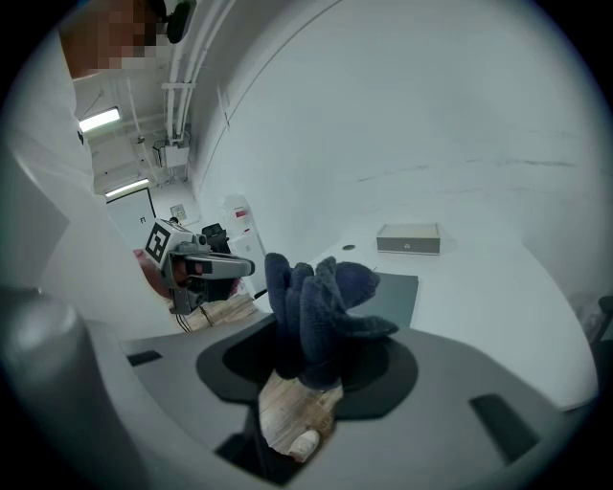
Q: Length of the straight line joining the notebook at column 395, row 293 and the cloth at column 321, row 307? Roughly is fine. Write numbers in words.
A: thirty-four centimetres
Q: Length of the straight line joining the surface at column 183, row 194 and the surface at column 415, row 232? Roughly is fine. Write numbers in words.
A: five hundred thirty-nine centimetres
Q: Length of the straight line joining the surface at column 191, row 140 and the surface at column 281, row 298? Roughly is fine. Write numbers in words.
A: four hundred thirty centimetres
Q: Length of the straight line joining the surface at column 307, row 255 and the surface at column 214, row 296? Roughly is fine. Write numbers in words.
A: ninety-five centimetres
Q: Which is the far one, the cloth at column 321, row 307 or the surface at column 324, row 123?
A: the surface at column 324, row 123
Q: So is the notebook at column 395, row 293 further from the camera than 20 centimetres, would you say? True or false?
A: true
